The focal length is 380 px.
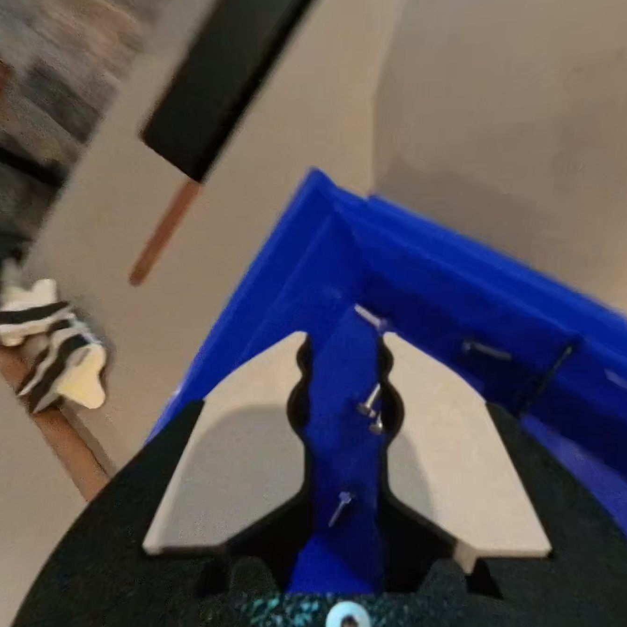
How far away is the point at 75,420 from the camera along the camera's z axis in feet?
1.286

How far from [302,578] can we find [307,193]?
0.728 ft

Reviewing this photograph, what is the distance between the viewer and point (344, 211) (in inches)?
8.33

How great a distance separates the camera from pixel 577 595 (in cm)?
4.8

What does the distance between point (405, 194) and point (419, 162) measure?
0.081 feet

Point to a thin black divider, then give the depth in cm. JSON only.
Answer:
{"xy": [547, 376], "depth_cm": 15.0}

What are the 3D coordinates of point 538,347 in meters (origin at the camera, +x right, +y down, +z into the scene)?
(0.119, 0.019, 0.187)

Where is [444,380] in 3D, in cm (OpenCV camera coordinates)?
(3.6, 1.9, 9.8)

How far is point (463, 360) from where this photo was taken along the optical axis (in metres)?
0.236

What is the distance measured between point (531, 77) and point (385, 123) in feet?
0.327

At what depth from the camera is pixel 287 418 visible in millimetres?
88

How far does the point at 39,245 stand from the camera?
474mm

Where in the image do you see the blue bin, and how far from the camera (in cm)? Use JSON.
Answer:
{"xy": [527, 284], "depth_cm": 14.4}

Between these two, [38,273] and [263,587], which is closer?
[263,587]

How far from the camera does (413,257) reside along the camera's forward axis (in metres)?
0.201

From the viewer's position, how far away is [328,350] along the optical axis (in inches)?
11.08

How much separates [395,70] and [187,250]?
0.742 ft
